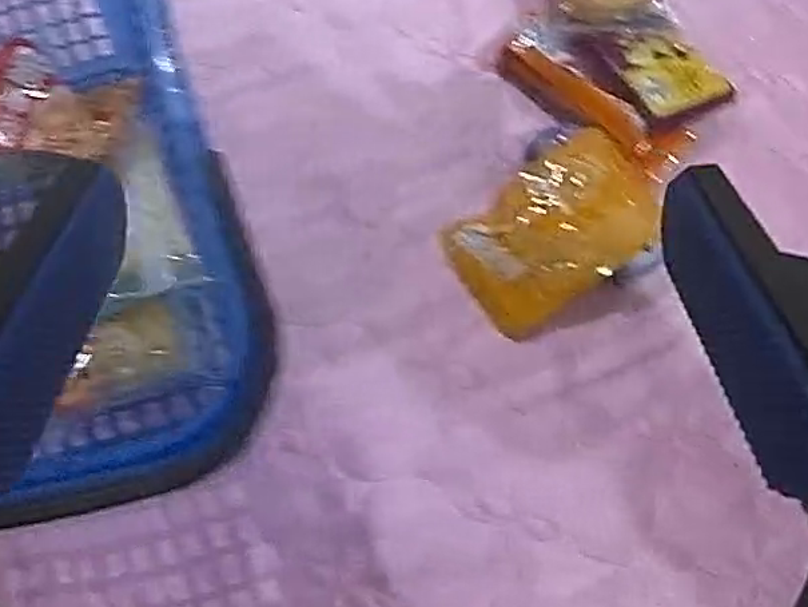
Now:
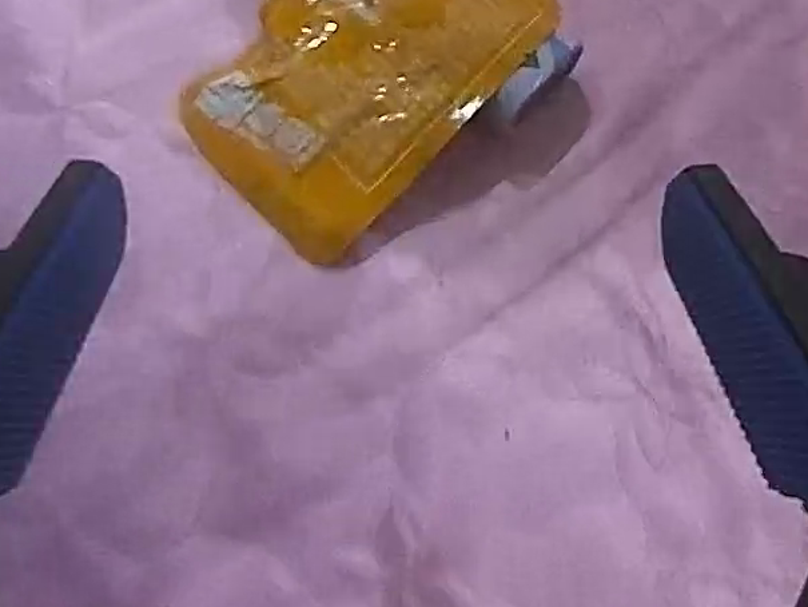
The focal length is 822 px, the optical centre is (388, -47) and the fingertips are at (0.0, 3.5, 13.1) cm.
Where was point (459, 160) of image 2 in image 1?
[597, 295]
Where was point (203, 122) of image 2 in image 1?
[455, 248]
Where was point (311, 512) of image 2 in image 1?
[478, 473]
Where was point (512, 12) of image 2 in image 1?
[640, 219]
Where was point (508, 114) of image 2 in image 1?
[628, 276]
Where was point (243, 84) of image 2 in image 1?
[484, 232]
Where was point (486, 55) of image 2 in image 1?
[623, 241]
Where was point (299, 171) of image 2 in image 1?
[508, 284]
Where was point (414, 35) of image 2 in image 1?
[587, 223]
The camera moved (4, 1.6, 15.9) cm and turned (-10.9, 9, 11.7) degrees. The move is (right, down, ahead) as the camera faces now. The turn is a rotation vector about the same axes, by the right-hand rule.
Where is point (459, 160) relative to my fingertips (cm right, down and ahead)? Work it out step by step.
In image 1: (597, 295)
Lens distortion: too large to triangulate
Depth by eye ≈ 19.9 cm
Right of the camera = (x - centre x) × depth / focal length = (459 - 388) × 19.9 / 822 = 1.7 cm
Down from the camera = (y - centre y) × depth / focal length = (160 - (-47)) × 19.9 / 822 = 5.0 cm
From the fingertips = (right, down, depth) - fingertips = (1.7, 5.0, 19.9) - (0.0, 3.5, 13.1) = (1.7, 1.5, 6.8) cm
Between the fingers? no
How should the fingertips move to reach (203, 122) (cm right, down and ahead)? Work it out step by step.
In image 1: (455, 248)
Lens distortion: too large to triangulate
Depth by eye ≈ 19.8 cm
Right of the camera ≈ -4.6 cm
Down from the camera ≈ 4.2 cm
From the fingertips = (right, down, depth) - fingertips = (-4.6, 4.2, 19.8) - (0.0, 3.5, 13.1) = (-4.6, 0.7, 6.7) cm
Between the fingers? no
